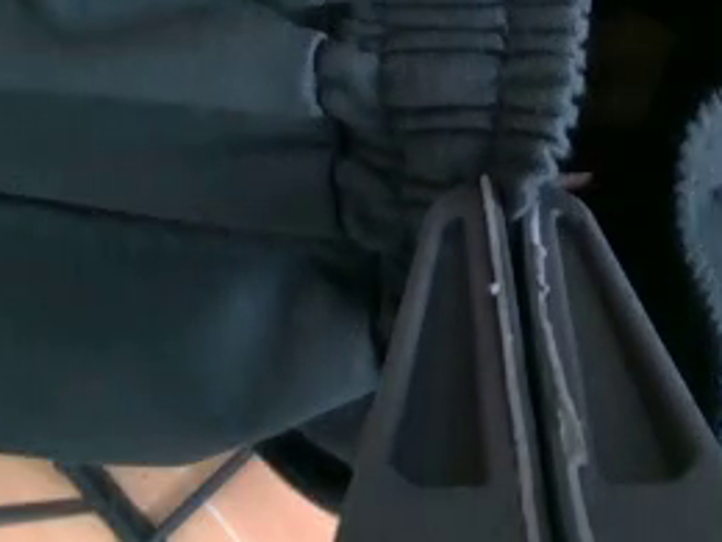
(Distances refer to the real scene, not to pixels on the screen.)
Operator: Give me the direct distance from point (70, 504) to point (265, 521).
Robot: 0.8 feet.
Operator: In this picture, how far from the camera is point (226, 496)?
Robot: 4.2 feet.
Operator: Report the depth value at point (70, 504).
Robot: 4.0 feet.
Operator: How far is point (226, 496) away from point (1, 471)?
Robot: 1.1 feet.
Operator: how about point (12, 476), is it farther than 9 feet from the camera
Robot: No.
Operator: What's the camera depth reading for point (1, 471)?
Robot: 4.4 feet.
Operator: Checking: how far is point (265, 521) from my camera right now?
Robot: 4.1 feet.
